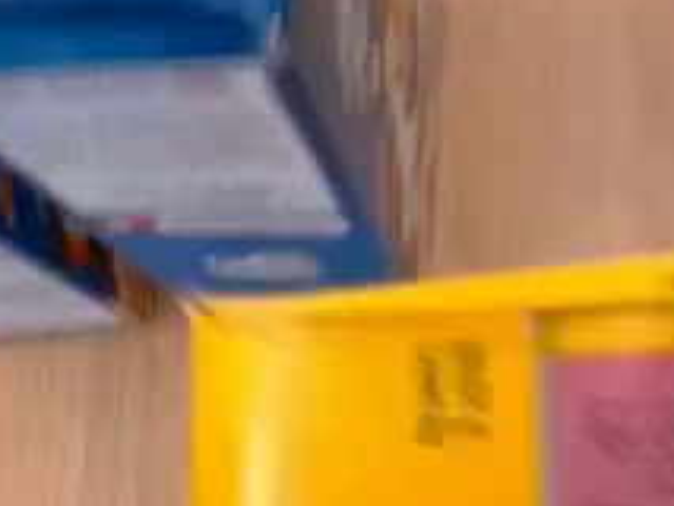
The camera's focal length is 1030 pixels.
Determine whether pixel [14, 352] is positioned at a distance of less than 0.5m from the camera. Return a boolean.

true

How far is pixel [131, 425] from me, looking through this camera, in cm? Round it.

21cm

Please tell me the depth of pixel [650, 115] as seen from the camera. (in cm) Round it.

21cm

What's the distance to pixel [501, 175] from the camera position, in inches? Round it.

8in

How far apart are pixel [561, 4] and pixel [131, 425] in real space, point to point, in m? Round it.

0.12m

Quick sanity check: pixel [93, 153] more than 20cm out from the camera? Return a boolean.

false

